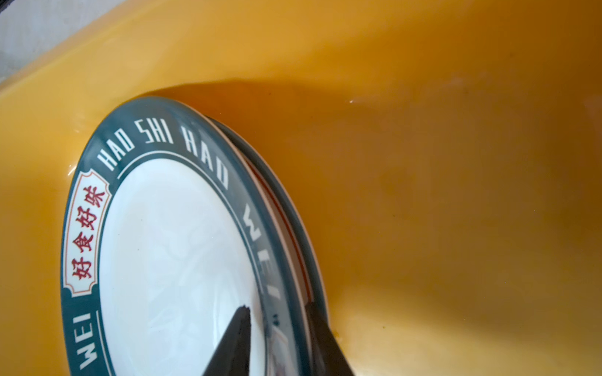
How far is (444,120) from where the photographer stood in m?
0.10

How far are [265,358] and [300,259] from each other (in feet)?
0.12

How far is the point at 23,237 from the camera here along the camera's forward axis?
6.62 inches

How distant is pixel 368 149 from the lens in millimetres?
109

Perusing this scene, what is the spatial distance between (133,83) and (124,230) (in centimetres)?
8.8

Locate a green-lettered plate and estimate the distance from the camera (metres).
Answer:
(168,254), 0.135 metres

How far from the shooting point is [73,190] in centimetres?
15.4

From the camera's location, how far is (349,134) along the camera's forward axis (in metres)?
0.11

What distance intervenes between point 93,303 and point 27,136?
0.11 meters

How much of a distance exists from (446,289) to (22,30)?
0.44m

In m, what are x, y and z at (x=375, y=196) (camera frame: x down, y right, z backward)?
(0.003, 0.031, -0.110)

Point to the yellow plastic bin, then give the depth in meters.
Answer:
(430, 158), 0.102 meters

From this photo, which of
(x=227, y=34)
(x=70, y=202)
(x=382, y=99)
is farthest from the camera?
(x=70, y=202)

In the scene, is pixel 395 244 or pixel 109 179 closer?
pixel 395 244

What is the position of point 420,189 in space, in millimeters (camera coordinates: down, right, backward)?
(0, 47, -104)

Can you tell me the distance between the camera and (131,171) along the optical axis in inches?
5.31

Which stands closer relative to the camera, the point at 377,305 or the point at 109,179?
the point at 377,305

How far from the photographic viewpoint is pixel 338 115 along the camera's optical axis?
112 mm

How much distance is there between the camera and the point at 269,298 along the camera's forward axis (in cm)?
8.7
